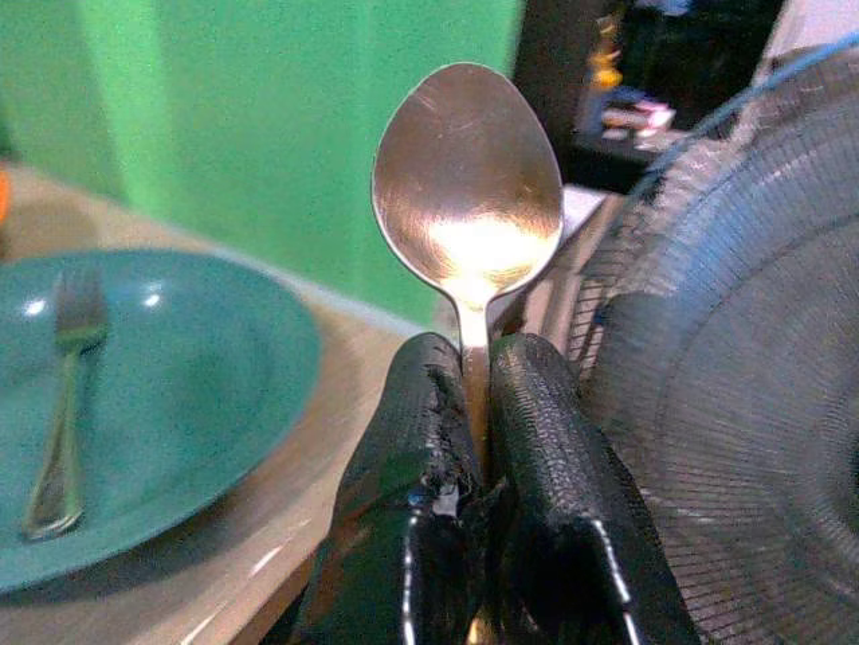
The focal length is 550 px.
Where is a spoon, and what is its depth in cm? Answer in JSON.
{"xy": [467, 182], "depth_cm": 12.5}
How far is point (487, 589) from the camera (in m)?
0.07
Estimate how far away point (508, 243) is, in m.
0.12
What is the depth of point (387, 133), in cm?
12.4
